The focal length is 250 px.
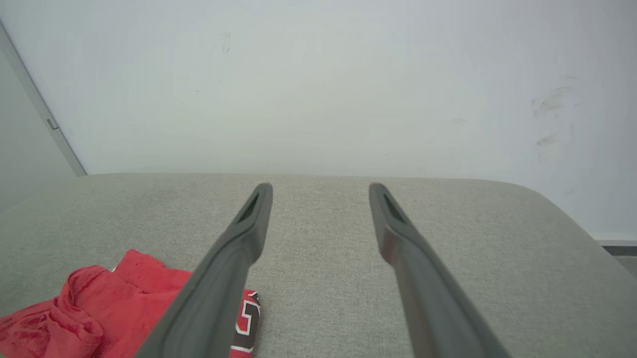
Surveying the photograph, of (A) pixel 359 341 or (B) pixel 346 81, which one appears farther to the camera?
(B) pixel 346 81

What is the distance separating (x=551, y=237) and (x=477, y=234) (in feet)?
0.333

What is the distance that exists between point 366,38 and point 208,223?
0.485 metres

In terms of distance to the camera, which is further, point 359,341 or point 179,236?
point 179,236

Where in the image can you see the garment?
[100, 309]

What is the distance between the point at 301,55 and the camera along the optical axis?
0.559 metres

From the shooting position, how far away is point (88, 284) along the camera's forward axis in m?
0.248

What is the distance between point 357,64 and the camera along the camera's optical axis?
54.9 cm

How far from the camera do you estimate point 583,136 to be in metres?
0.541

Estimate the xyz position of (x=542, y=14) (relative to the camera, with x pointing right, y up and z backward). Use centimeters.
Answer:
(44.4, 32.1, -45.2)

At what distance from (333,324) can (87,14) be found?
89.4 cm

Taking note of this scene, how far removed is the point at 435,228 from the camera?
0.339 meters

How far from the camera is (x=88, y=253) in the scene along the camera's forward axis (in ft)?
1.088

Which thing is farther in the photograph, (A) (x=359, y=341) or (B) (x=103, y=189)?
(B) (x=103, y=189)

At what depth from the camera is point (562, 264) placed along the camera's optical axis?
280 millimetres

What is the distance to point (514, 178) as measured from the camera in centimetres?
61.4

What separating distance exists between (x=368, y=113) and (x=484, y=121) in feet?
0.885

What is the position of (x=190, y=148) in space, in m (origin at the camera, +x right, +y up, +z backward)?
(-0.380, 0.086, -0.730)
